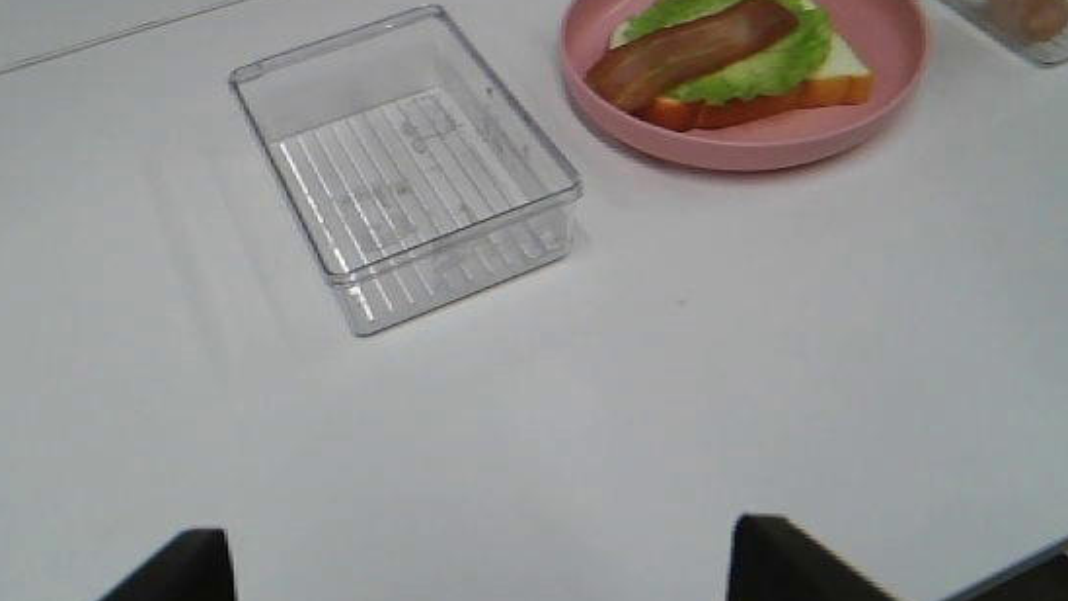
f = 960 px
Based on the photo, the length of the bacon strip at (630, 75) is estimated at 119 millimetres.
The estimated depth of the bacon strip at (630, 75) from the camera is 544 millimetres.
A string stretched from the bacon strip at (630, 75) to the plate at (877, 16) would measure 163 millimetres.
